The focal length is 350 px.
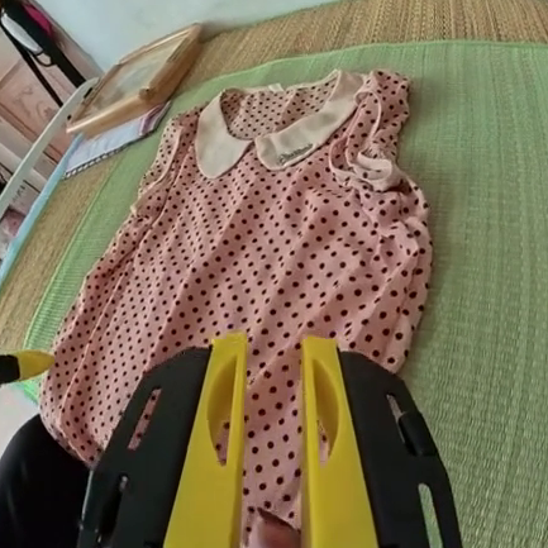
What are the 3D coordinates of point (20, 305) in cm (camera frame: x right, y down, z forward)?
(-55.4, 4.5, 66.2)

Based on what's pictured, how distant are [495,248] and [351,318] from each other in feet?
0.539

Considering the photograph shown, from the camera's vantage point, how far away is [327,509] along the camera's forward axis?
59 mm

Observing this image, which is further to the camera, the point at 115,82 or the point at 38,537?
the point at 115,82

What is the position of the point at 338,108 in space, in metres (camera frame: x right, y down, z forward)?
(0.094, -0.249, 0.505)

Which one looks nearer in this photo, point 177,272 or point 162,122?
point 177,272

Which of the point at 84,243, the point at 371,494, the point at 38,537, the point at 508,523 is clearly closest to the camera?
the point at 371,494

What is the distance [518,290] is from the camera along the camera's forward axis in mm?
287

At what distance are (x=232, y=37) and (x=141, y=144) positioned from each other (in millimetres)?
405

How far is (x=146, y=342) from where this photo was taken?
430 mm

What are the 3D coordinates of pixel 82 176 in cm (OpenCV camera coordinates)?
(-47.8, -26.4, 82.4)

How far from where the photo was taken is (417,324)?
1.002 ft

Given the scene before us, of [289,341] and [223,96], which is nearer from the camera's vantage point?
[289,341]

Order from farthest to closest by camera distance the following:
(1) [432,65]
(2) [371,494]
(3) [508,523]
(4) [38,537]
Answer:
(1) [432,65], (4) [38,537], (3) [508,523], (2) [371,494]

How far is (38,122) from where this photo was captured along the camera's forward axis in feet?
5.148

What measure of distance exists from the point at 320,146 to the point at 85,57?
3.648 ft

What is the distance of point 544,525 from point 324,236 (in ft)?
1.149

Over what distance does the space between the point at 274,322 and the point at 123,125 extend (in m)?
0.715

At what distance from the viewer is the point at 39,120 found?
5.092ft

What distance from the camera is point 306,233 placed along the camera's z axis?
39.8 centimetres

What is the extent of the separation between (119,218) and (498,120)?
24.61 inches

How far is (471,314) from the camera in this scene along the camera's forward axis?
0.294m

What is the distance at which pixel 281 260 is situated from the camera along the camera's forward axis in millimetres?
406
